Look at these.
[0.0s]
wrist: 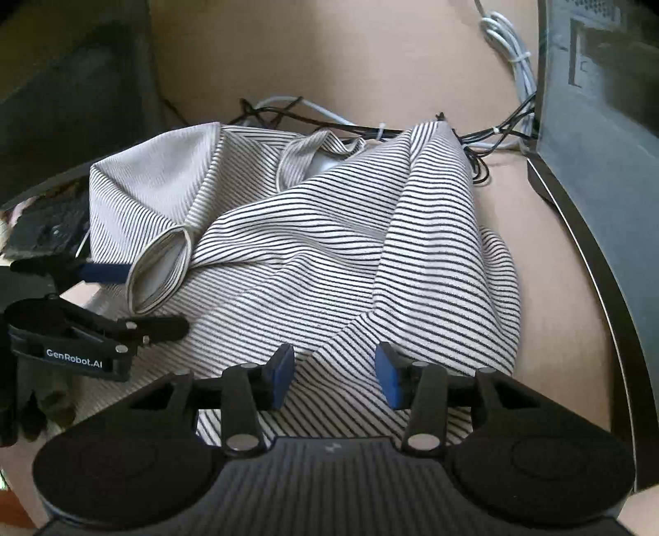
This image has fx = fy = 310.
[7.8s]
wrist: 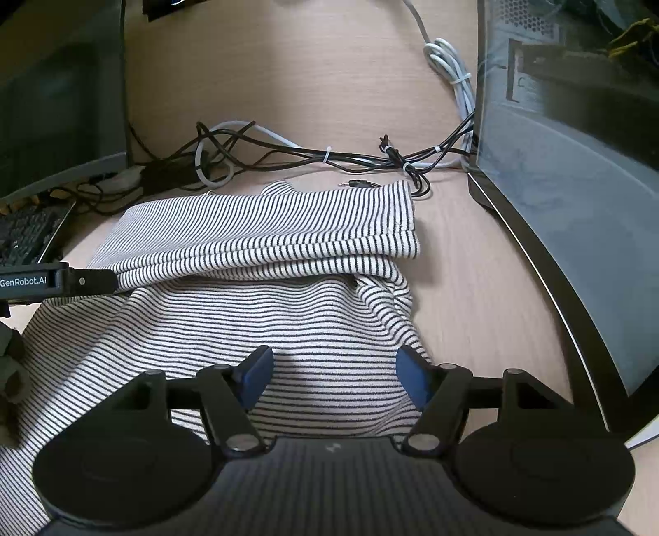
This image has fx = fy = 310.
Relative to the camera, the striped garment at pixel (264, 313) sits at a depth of 175 millimeters.
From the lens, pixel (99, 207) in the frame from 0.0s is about 211 millimeters away.
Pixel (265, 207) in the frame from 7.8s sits 241 millimeters from the camera.
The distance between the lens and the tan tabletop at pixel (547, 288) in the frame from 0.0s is 198 millimeters.
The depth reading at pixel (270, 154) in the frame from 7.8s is 420 millimeters.
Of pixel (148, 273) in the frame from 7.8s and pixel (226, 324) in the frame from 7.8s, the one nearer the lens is pixel (226, 324) in the frame from 7.8s.
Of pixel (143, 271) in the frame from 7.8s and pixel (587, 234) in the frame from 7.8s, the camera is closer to pixel (587, 234) in the frame from 7.8s.
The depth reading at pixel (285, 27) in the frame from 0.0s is 331 millimeters.
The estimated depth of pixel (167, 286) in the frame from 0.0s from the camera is 228 millimeters.
